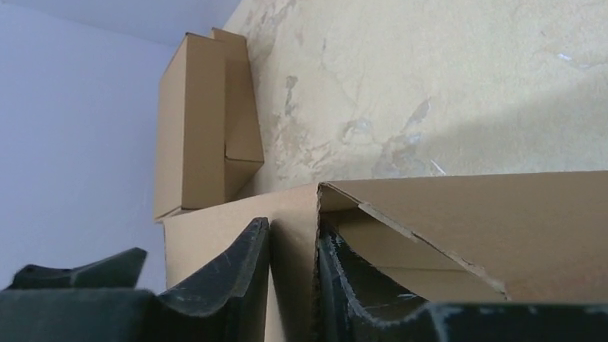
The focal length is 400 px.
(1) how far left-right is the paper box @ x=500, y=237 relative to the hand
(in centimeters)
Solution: Laterally, the paper box @ x=500, y=237 lies away from the gripper tips by 5.3 cm to the right.
